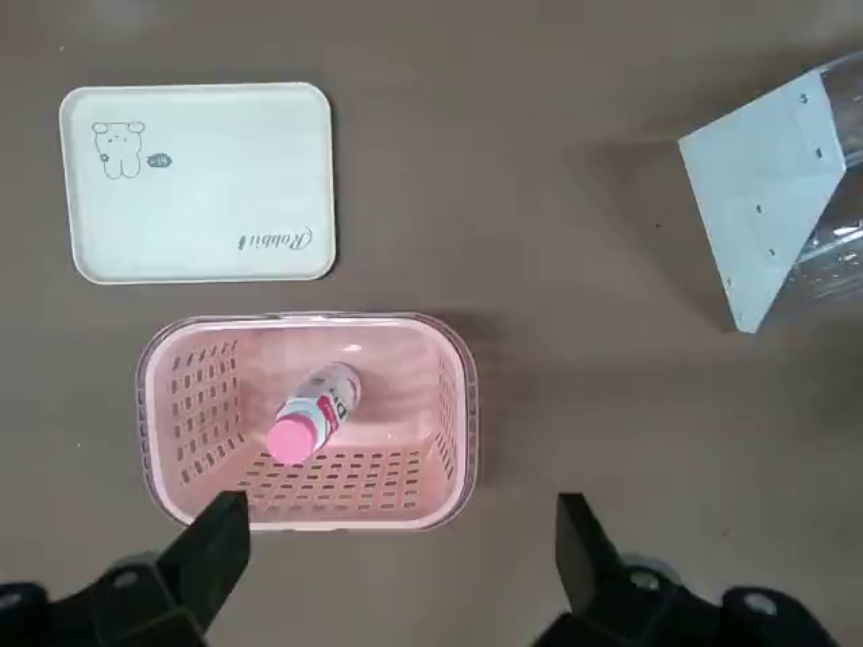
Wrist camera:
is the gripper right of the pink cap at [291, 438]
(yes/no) Yes
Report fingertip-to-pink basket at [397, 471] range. ~43 cm
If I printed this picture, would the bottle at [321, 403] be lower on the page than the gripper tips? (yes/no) No
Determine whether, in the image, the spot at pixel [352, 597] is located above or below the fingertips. Below
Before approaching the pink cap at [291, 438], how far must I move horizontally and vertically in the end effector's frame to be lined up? Left by 11 cm and down by 7 cm
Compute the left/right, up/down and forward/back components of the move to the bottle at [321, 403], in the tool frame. Left by 10 cm, down by 6 cm and forward by 32 cm
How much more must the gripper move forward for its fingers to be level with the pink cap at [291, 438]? ~27 cm
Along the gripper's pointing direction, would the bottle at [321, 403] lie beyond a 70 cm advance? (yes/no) No
